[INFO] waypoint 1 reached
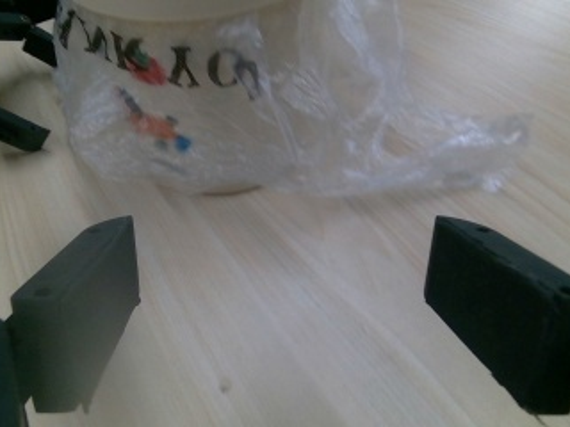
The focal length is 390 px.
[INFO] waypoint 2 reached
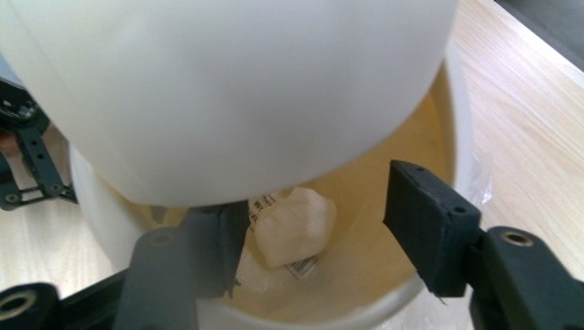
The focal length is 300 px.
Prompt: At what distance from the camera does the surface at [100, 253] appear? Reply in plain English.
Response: Looks like 23.0 cm.

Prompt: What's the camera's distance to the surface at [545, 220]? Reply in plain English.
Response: It's roughly 24.3 cm from the lens.

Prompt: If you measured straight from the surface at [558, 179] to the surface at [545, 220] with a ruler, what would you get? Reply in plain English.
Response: approx 4.6 cm

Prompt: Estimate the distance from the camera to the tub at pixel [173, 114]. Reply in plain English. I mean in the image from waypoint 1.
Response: It's roughly 18.7 cm from the lens.

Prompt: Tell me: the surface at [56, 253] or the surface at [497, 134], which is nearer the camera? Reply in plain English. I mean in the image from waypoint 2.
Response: The surface at [56, 253], it seems.

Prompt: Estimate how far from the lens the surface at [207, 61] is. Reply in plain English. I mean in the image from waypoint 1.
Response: About 16.3 cm from the camera.

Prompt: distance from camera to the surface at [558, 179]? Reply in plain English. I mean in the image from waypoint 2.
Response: 26.1 cm from the camera.

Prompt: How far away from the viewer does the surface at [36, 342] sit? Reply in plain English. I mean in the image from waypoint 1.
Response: Estimated at 5.9 cm.

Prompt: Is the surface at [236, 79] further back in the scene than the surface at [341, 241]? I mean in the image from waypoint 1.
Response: no

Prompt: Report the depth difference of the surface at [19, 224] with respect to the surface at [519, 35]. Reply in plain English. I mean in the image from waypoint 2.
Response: Close to -11.2 cm.

